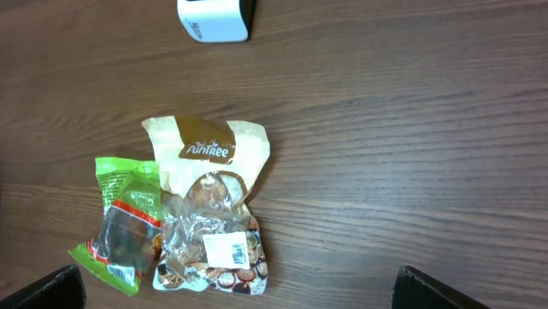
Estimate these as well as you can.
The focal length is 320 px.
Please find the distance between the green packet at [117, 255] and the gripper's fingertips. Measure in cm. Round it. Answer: Approx. 34 cm.
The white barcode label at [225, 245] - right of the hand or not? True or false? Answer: False.
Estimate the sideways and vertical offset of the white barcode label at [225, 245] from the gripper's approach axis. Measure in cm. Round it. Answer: 1 cm to the left, 15 cm down.
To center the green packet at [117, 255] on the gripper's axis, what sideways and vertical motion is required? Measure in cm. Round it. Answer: 15 cm to the left, 19 cm down.
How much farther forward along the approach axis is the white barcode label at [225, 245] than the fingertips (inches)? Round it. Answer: Approx. 8 in.
